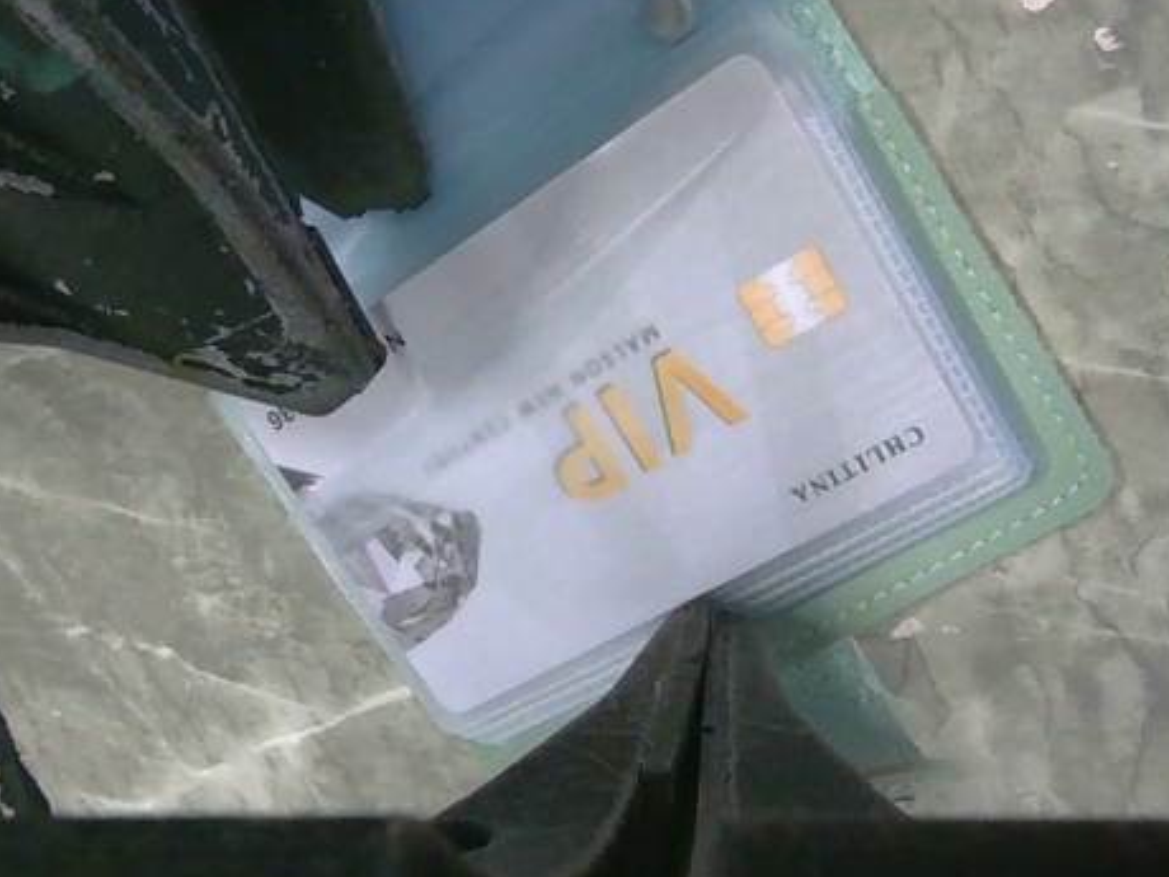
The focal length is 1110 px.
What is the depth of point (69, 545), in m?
0.180
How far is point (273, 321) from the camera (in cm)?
11.1
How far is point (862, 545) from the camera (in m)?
0.142
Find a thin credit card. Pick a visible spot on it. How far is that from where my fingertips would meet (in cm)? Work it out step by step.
Where the fingertips would meet: pixel (708, 632), depth ≈ 14.9 cm
Thin credit card: pixel (662, 397), depth ≈ 13.8 cm
Forward = object depth - fingertip depth = 13.8 - 14.9 = -1.1 cm
Right of the fingertips ≈ -0.5 cm
Down from the fingertips ≈ -3.1 cm
Total distance = sqrt(forward^2 + right^2 + down^2) = sqrt((-1.1)^2 + (-0.5)^2 + (-3.1)^2) = 3.3 cm
